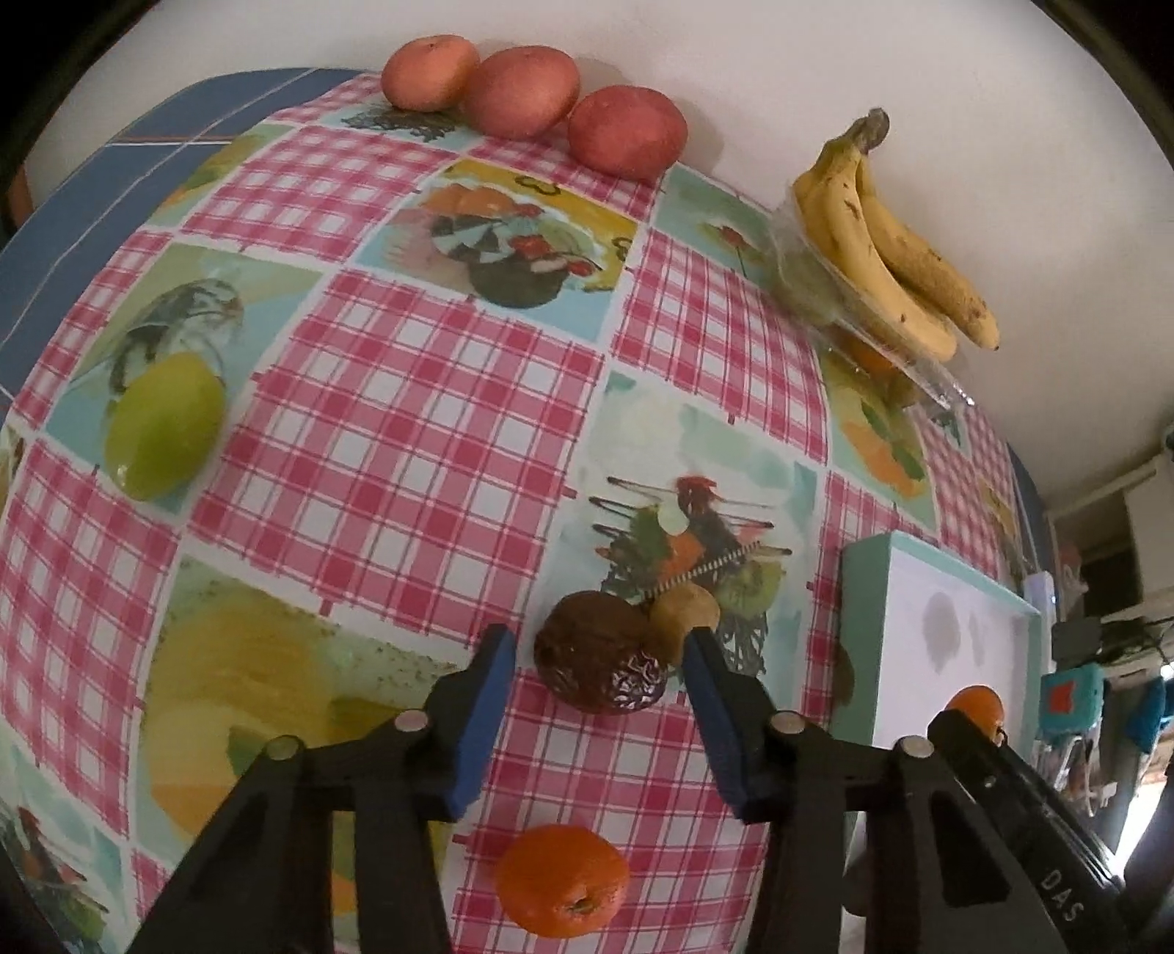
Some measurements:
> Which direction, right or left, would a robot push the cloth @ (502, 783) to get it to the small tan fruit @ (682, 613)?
right
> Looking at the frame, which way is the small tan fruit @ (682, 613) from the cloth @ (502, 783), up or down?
up
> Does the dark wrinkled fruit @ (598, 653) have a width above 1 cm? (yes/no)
yes
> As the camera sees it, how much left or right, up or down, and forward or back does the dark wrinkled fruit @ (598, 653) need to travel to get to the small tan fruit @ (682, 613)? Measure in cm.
2.6 cm to the right, 0.7 cm up, 1.7 cm forward
